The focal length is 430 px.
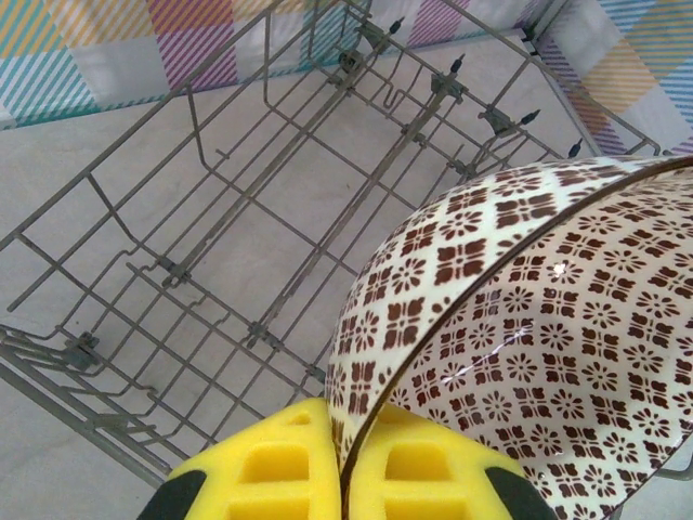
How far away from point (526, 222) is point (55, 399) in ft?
1.47

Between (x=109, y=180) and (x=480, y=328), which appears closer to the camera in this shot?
(x=480, y=328)

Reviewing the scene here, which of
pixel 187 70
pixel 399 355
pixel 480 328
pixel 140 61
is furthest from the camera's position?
pixel 187 70

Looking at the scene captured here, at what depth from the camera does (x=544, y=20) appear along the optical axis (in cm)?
69.1

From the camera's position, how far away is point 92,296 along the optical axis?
0.43 meters

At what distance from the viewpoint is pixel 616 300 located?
13.2 centimetres

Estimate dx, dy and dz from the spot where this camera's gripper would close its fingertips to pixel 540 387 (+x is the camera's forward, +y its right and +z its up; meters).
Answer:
(0.052, 0.068, -0.008)

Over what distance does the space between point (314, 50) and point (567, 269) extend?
0.54 m

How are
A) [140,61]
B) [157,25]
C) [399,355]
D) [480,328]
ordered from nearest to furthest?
[399,355] < [480,328] < [157,25] < [140,61]

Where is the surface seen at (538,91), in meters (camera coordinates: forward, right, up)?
(0.649, 0.305, 0.261)

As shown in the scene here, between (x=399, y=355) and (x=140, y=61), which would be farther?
(x=140, y=61)

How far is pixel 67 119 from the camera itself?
0.49 metres

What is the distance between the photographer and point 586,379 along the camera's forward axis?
0.14m

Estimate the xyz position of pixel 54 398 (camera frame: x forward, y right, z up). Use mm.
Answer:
(384, -261, -125)

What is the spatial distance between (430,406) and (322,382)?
0.31m

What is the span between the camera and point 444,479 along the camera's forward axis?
0.07 metres

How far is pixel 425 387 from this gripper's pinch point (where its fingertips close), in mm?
54

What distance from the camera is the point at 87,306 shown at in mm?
429

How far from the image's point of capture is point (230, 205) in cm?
49.4

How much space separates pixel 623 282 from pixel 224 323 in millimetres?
385

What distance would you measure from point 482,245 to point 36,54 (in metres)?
0.54

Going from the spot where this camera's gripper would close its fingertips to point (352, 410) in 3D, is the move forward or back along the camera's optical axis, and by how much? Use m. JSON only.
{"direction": "back", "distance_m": 0.025}

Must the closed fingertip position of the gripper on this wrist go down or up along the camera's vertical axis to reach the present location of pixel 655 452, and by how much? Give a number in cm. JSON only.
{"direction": "down", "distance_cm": 2.4}

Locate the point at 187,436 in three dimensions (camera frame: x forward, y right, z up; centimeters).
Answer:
(40.4, -14.6, -16.7)

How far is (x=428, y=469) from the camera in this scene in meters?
0.07

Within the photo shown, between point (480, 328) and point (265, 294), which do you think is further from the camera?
point (265, 294)

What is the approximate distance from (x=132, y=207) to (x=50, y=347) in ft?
0.54
